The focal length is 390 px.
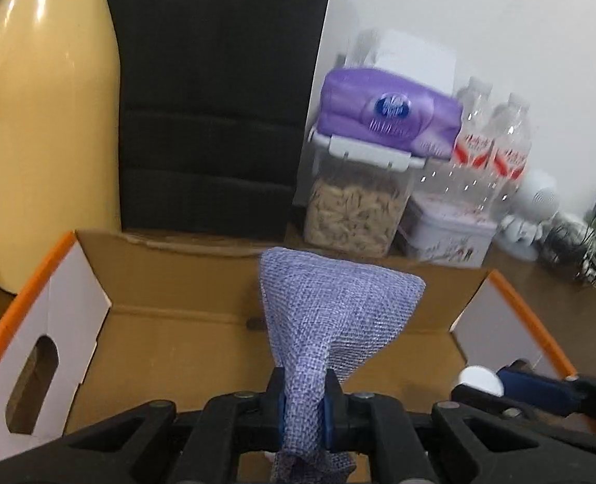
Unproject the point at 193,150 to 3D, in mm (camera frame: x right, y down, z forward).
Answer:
(-106, -95, 380)

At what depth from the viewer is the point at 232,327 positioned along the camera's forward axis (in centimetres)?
28.6

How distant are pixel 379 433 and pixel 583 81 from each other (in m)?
0.651

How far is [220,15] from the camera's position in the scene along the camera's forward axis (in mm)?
321

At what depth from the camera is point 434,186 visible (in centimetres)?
47.9

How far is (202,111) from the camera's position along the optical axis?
0.364m

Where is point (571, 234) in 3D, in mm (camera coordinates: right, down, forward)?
(431, -24, 504)

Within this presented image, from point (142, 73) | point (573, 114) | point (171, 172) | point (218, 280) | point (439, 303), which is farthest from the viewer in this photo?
point (573, 114)

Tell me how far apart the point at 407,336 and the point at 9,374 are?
11.41 inches

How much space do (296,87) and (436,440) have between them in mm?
337

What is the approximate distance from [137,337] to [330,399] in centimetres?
19.9

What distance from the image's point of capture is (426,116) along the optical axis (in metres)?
0.339

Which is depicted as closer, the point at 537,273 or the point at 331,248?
the point at 331,248

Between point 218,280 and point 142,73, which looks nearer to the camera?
point 218,280

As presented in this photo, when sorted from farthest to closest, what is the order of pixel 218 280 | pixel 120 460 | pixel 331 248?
pixel 331 248
pixel 218 280
pixel 120 460

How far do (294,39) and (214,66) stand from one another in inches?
3.15

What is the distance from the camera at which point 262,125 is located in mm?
371

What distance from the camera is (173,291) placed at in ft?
0.898

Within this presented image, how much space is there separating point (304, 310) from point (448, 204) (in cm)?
35.9

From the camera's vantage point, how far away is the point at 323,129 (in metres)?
0.367

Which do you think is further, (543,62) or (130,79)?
(543,62)

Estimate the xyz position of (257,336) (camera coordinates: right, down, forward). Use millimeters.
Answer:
(-30, 70, 283)

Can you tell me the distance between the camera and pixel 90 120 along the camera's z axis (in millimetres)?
254
